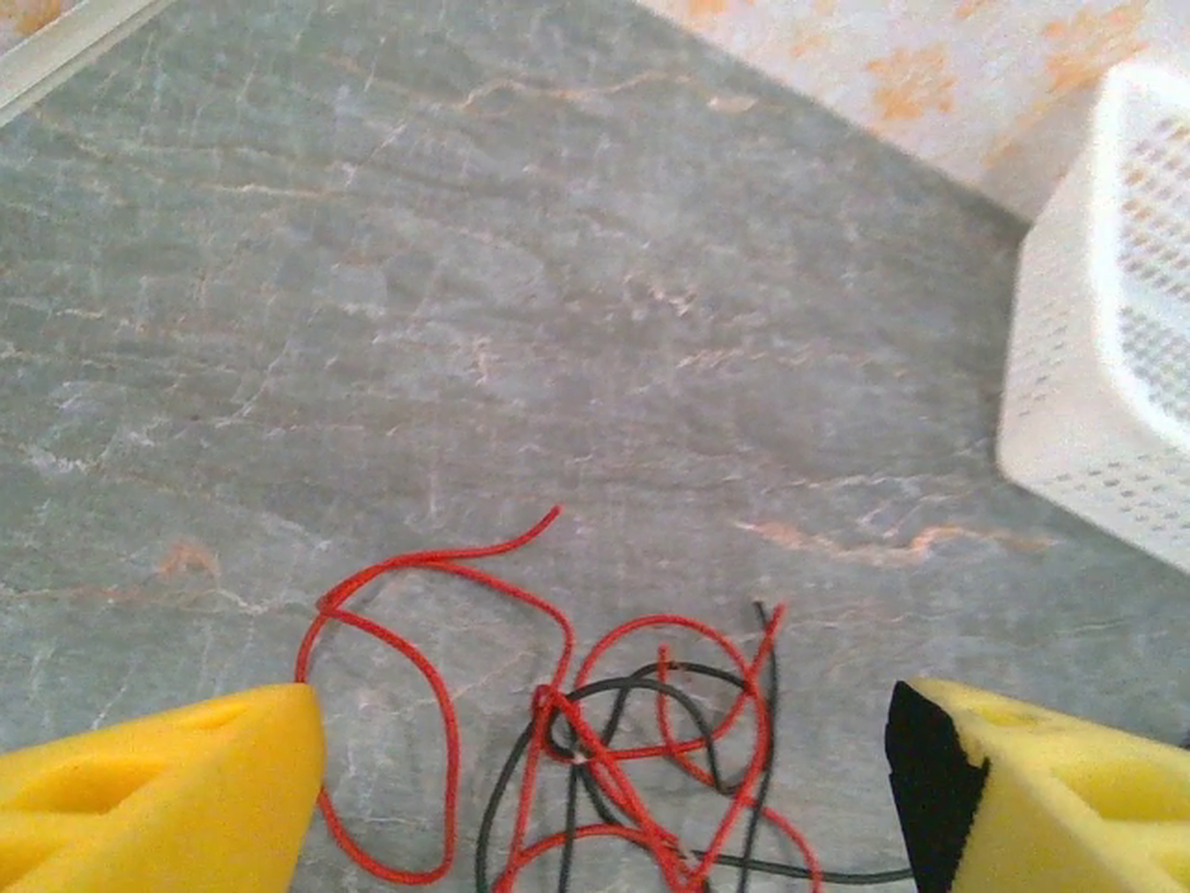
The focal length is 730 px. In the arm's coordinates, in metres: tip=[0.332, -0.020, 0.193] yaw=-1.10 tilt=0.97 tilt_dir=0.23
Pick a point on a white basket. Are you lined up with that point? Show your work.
White basket: at (1097, 389)
Where the gripper would land if lowered straight down: (426, 785)
Offset right in the image ≈ 0.239 m
Offset up in the image ≈ 0.142 m
Image right, in the arm's axes = (cos(yaw), sin(yaw)) = (cos(-1.10), sin(-1.10)) = (0.454, -0.891)
Image up, in the arm's axes = (-sin(yaw), cos(yaw)) = (0.891, 0.454)
Move = offset right · image right + offset up · image up = 0.239 · (0.454, -0.891) + 0.142 · (0.891, 0.454) = (0.235, -0.148) m
Goal = tip + move = (0.332, -0.020) + (0.235, -0.148) = (0.567, -0.168) m
Distance to move = √(0.235² + (-0.148)²) = 0.278 m
Lined up (within 0.02 m)? 0.278 ≥ 0.02, so no
